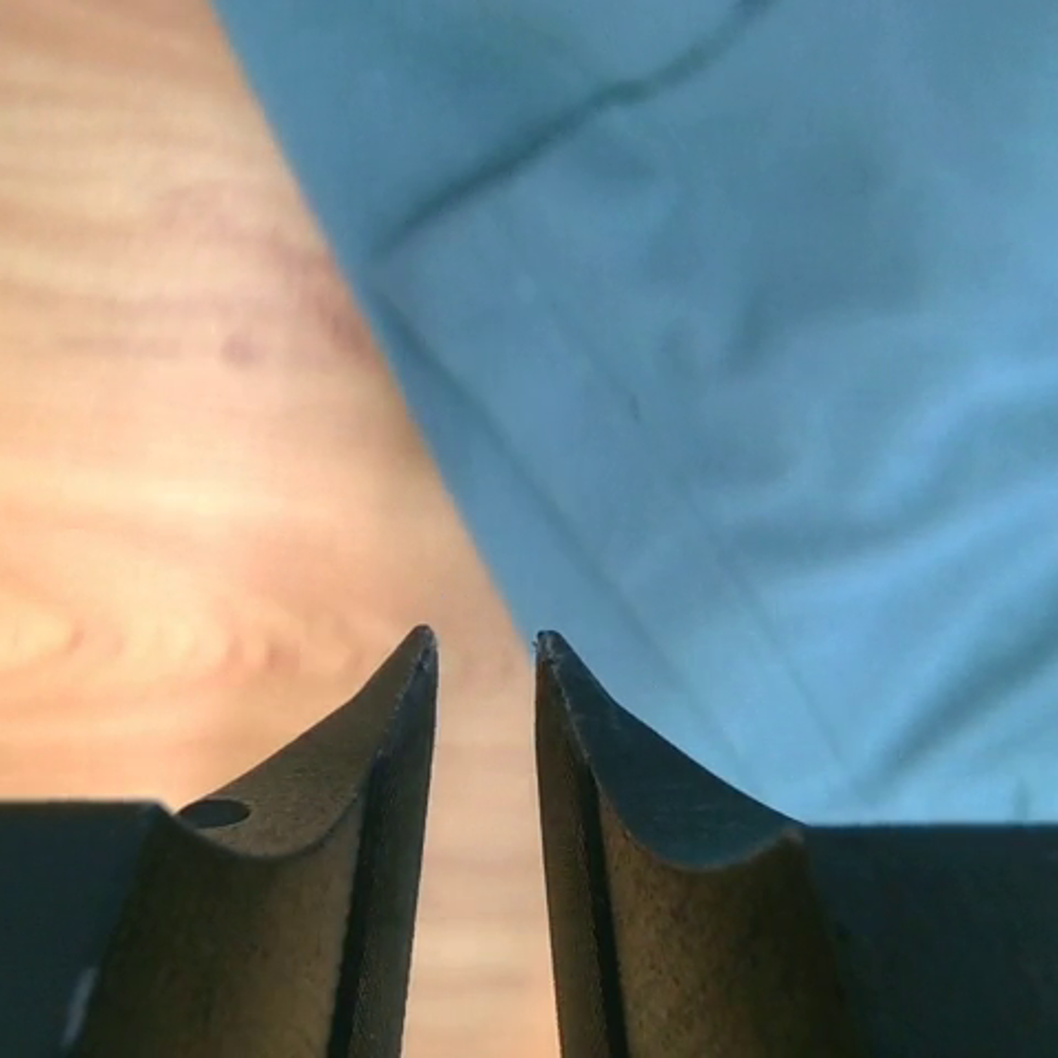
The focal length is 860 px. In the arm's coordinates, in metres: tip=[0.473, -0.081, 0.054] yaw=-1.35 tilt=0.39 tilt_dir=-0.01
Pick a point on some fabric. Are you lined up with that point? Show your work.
Fabric: pixel (772, 307)
Where the gripper would land: (466, 531)
Offset right in the picture ≈ 0.060 m
Offset up in the picture ≈ 0.049 m
Picture right, in the arm's axes = (cos(yaw), sin(yaw)) = (cos(-1.35), sin(-1.35)) = (0.219, -0.976)
Picture up, in the arm's axes = (-sin(yaw), cos(yaw)) = (0.976, 0.219)
Move = offset right × picture right + offset up × picture up = 0.060 × (0.219, -0.976) + 0.049 × (0.976, 0.219) = (0.061, -0.048) m
Goal = tip + move = (0.473, -0.081) + (0.061, -0.048) = (0.534, -0.129) m
Distance to move = √(0.061² + (-0.048)²) = 0.078 m
Lined up (within 0.02 m)? 0.078 ≥ 0.02, so no
